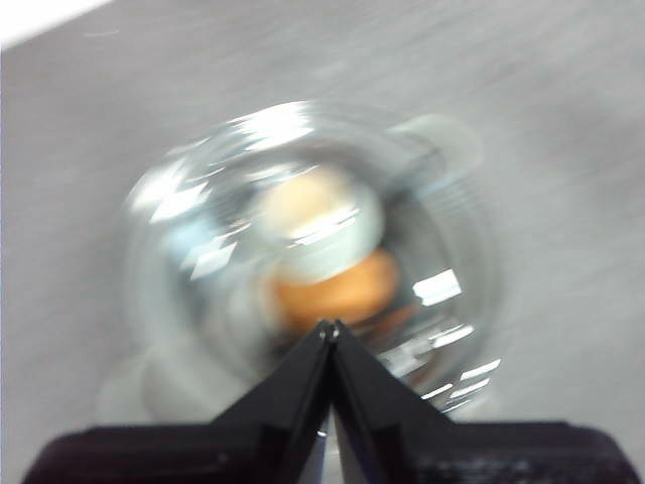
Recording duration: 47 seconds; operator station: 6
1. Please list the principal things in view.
Black gripper, shiny round vessel, orange item, pale rounded item, grey surface
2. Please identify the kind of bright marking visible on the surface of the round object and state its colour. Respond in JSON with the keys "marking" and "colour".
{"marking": "glare reflections", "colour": "white"}
3. In the actual world, the spot seen at (337, 292) is how far from the spot seen at (317, 226)?
About 5.3cm.
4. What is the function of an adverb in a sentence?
An adverb modifies a verb, an adjective, another adverb or a whole clause.
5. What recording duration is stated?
47 seconds
6. What depth does the camera see the spot seen at (337, 292) at?
Around 27.6cm.
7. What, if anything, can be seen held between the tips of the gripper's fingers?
Nothing visible
